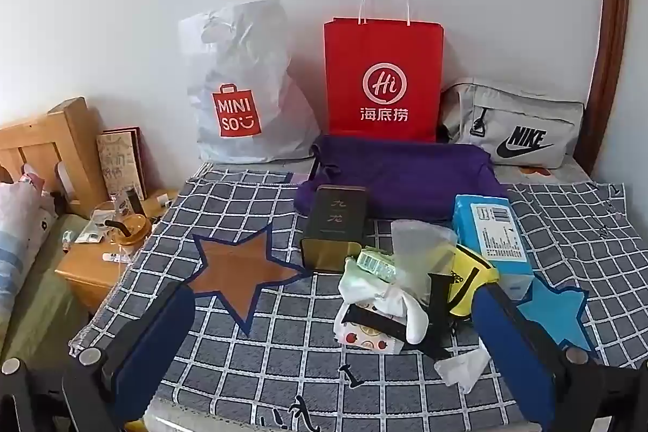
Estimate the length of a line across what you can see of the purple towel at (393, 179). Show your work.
True size ≈ 34.5 cm
Edges: (312, 174), (502, 186)
Size in pixels = √((502 - 312)² + (186 - 174)²) = 190 px
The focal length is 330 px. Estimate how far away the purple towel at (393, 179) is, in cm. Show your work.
Depth = focal length × true size / size in pixels = 330 × 34.5 / 190 = 59.9 cm
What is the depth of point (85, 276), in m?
0.621
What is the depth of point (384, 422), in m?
0.265
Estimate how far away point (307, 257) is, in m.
0.430
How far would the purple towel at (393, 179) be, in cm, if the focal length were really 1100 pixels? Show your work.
Depth = focal length × true size / size in pixels = 1100 × 34.5 / 190 = 199.7 cm
